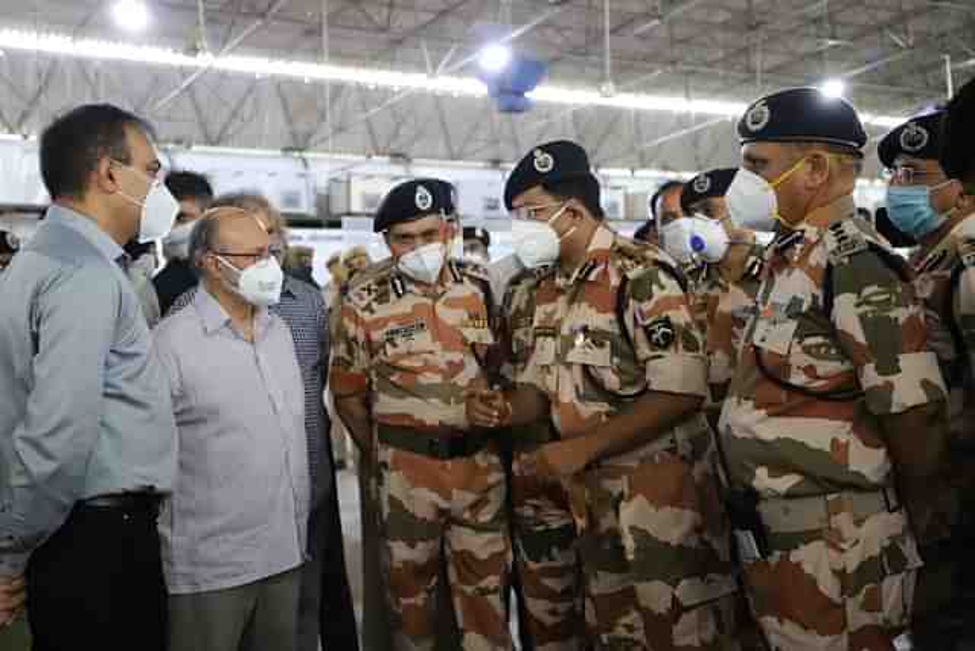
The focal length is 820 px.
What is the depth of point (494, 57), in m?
7.46
